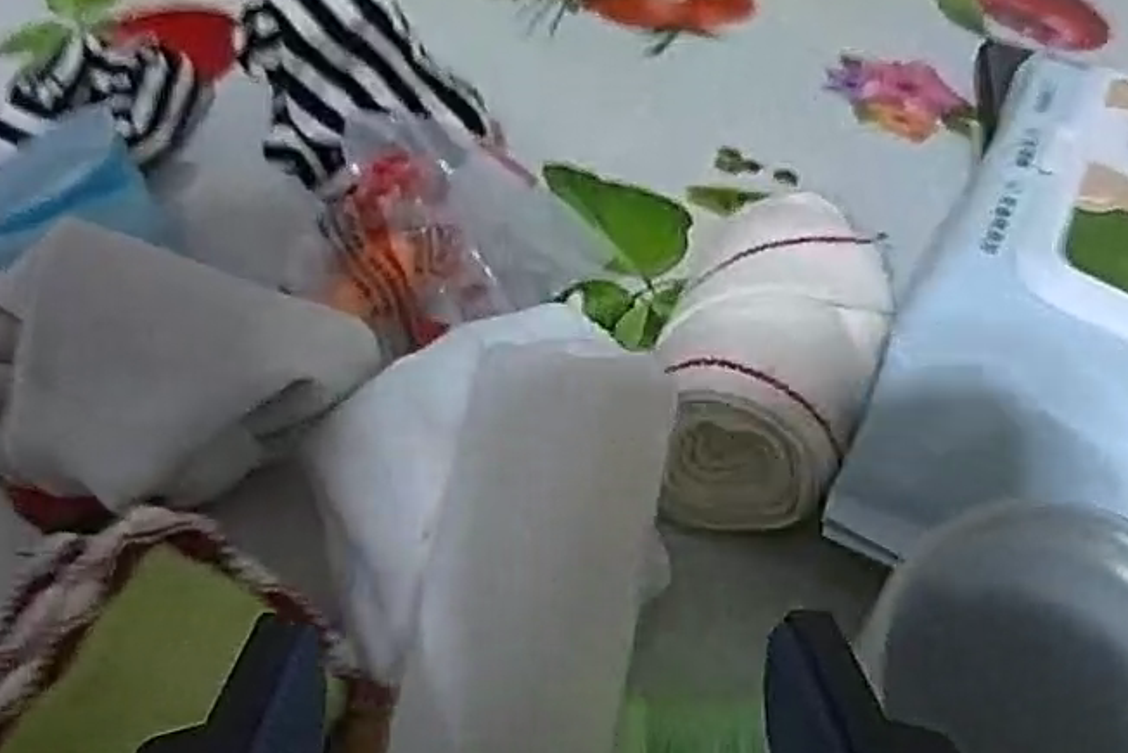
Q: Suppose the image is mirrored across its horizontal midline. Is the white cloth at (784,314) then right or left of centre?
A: right
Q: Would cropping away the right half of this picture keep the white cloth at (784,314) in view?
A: no
